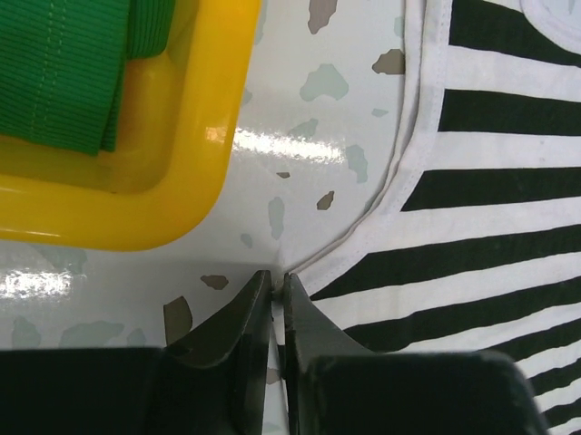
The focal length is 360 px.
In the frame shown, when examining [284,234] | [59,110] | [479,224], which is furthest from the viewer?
[479,224]

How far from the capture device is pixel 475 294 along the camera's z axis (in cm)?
20.9

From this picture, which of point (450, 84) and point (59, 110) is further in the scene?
point (450, 84)

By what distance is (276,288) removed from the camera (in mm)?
156

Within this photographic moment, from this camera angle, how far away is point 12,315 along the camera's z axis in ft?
0.388

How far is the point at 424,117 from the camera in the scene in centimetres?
16.8

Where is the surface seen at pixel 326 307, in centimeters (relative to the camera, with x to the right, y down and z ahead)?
(1.4, 4.1, 16.7)

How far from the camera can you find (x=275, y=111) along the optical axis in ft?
0.457

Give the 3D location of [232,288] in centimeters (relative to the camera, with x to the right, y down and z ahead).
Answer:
(-2.6, 2.8, 14.8)

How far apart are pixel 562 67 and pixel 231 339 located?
0.765 ft

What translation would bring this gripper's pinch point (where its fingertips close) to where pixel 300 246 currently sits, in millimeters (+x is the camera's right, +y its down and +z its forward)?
(10, -13, 8)

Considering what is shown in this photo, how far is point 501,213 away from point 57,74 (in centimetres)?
21.6

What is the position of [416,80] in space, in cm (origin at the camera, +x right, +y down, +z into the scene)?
(5.5, -6.5, 16.2)

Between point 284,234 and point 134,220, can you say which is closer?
point 134,220

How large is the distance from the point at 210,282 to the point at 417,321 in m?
0.118

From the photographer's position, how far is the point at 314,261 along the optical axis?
161 millimetres

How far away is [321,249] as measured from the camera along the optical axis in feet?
0.529

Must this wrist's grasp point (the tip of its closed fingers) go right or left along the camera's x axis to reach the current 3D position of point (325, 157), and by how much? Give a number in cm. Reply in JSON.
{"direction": "right", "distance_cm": 2.1}

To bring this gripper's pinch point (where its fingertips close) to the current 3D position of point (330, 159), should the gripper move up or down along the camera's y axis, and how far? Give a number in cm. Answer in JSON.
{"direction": "up", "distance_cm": 5.1}

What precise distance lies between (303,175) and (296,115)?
2.5 centimetres

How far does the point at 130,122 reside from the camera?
11.5cm

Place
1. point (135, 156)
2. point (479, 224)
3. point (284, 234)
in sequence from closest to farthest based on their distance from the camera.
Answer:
point (135, 156) → point (284, 234) → point (479, 224)

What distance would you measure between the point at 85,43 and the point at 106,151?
0.032 m

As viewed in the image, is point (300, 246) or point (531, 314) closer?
point (300, 246)

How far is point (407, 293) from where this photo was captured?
187 millimetres

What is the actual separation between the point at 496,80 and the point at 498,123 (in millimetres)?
22

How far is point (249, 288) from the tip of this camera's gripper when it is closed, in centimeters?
3.0
